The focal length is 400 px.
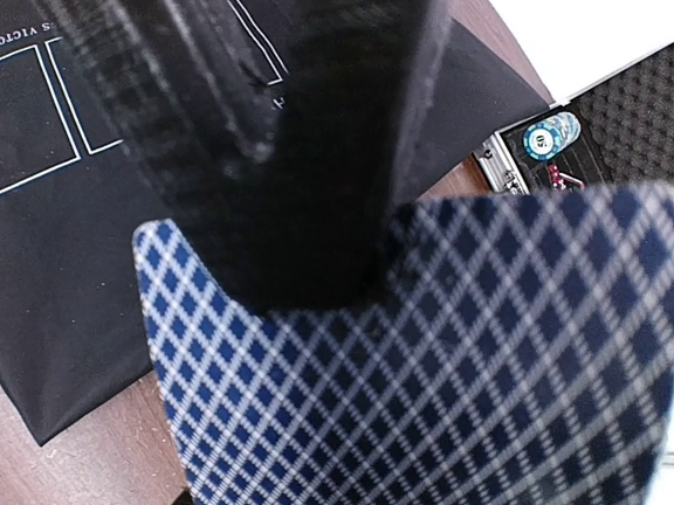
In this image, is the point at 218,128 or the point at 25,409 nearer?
the point at 218,128

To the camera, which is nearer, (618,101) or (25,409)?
(25,409)

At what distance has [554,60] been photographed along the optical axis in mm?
456

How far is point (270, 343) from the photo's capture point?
48 mm

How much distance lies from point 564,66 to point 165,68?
1.918ft

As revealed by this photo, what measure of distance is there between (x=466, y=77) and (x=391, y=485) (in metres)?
0.35

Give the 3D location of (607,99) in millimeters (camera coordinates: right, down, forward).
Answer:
(332, -185, 383)

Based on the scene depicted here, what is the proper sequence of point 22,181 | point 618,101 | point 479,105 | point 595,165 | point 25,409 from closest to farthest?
point 25,409 → point 22,181 → point 479,105 → point 618,101 → point 595,165

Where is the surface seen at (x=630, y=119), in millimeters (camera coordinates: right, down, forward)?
(353, -158, 370)

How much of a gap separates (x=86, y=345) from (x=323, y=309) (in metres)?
0.18

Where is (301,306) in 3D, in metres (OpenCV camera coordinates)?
(-0.004, 0.006, 0.041)

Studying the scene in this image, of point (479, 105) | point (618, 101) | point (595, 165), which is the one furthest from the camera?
point (595, 165)

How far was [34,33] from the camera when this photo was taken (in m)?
0.18

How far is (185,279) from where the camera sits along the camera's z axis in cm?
4.7

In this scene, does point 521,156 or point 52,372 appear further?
point 521,156

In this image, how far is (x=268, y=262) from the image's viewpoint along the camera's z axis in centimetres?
3.9

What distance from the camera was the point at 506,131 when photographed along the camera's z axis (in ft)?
1.08

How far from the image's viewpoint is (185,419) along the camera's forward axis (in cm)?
5.2

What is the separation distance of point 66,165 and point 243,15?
18.0 cm

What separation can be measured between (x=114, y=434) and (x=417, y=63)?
0.23m

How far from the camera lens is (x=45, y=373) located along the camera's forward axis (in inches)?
6.11

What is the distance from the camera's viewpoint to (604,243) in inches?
1.22

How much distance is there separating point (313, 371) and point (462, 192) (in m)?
0.32
